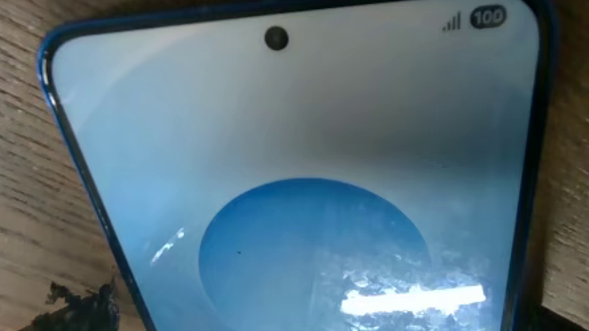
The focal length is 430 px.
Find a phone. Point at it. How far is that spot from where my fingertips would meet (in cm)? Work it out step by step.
Where the fingertips would meet: pixel (317, 324), depth: about 9.5 cm
Phone: pixel (302, 133), depth: about 7.1 cm
Forward = object depth - fingertip depth = 7.1 - 9.5 = -2.4 cm
Right of the fingertips: about -0.2 cm
Down from the fingertips: about -4.0 cm
Total distance = sqrt(forward^2 + right^2 + down^2) = sqrt((-2.4)^2 + (-0.2)^2 + (-4.0)^2) = 4.7 cm
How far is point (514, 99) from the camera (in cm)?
6.7
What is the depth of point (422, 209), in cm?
7.7
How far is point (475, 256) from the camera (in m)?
0.082
